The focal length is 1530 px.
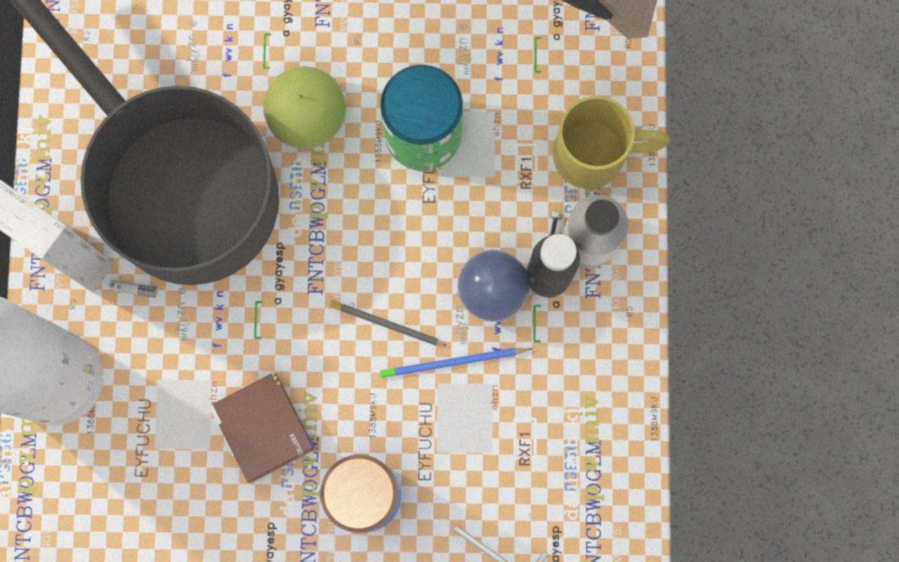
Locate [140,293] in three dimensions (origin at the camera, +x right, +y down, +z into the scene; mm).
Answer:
(-290, 12, 1435)

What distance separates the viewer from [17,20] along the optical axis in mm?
2192

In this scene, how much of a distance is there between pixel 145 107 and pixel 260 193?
0.135m

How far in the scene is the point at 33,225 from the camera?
1.263 m

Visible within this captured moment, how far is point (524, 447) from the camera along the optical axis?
4.669ft

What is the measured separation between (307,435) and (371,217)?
0.707ft

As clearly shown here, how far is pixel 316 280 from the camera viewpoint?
4.748 feet

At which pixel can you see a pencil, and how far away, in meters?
(385,323), 1.434 meters

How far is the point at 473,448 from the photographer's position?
1423mm

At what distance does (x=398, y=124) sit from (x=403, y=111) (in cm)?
1.3

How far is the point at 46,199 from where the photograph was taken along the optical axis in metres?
1.459

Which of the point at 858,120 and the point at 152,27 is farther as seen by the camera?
the point at 858,120

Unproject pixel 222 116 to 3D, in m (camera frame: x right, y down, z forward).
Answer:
(-0.213, -0.155, 1.439)

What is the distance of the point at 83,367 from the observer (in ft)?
4.435

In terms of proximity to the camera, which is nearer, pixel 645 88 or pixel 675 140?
pixel 645 88

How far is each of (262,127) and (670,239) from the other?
90.9 centimetres

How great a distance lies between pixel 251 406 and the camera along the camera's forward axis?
140.0 centimetres

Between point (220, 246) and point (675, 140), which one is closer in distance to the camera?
point (220, 246)
